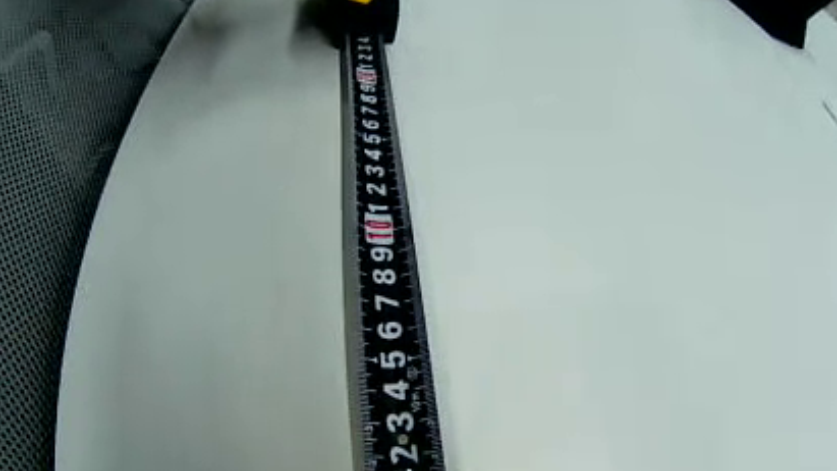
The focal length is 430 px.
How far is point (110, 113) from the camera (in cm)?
22.6
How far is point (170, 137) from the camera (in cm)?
20.4
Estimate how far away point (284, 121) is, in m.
0.20
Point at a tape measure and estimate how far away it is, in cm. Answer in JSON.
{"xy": [396, 416], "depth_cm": 12.3}
